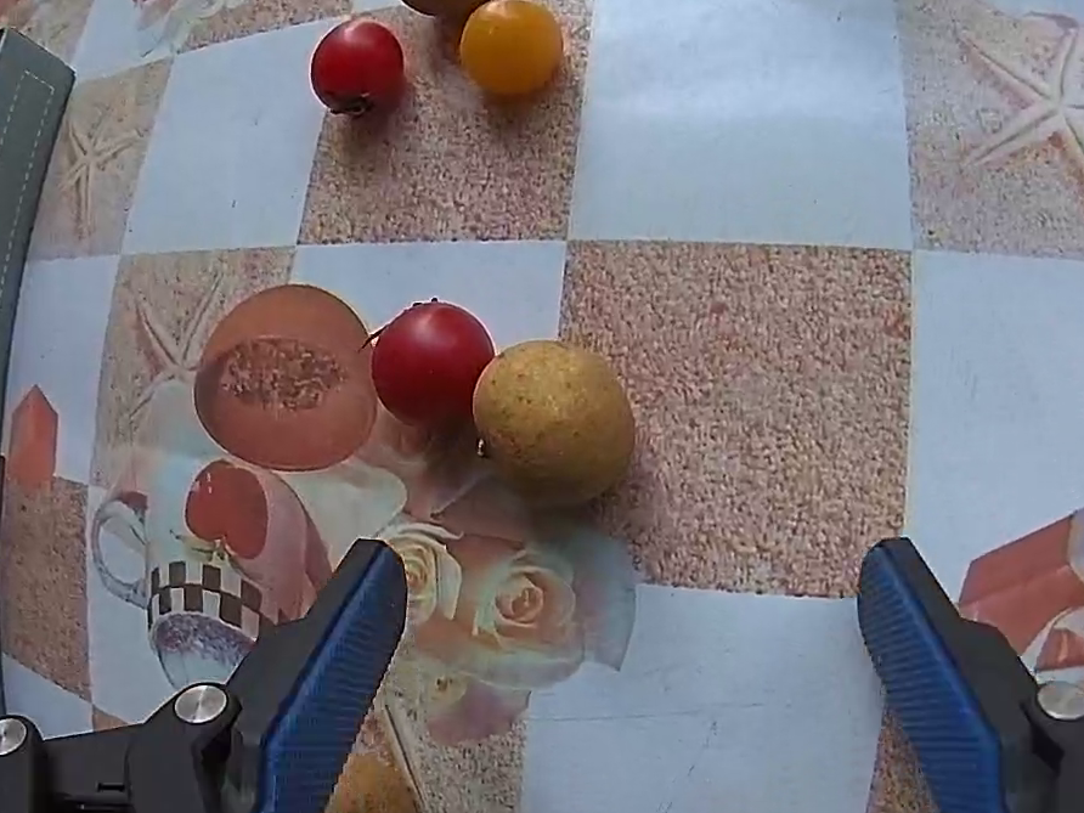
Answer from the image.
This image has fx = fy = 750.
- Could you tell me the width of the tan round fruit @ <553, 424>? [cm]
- My estimate is 2.5cm.
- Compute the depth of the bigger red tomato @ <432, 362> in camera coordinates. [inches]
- 5.0in from the camera.
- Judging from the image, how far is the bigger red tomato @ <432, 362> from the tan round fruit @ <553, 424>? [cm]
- Just about 2.7cm.
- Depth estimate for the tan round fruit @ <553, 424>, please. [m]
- About 0.115m.
